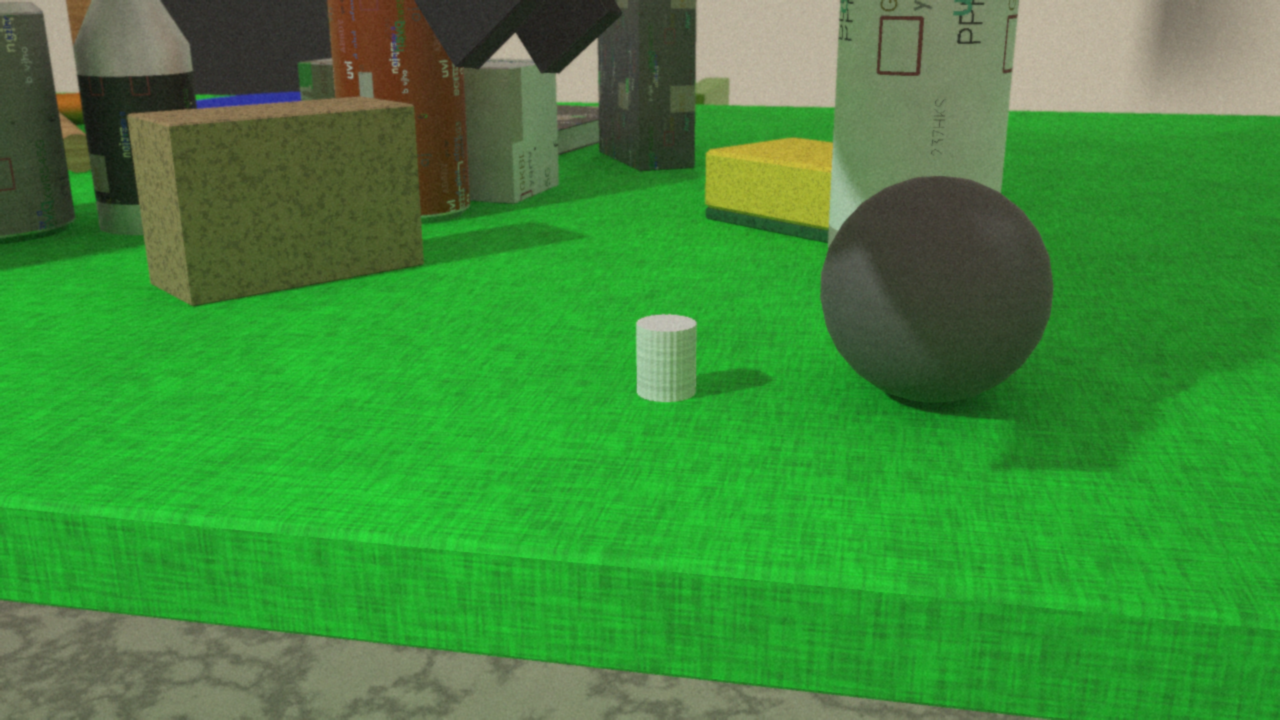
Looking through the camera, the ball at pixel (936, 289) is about 313 millimeters away.
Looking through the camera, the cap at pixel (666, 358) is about 347 millimeters away.
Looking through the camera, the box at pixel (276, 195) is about 464 millimeters away.
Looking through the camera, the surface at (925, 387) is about 329 millimeters away.
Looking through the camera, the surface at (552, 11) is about 240 millimeters away.
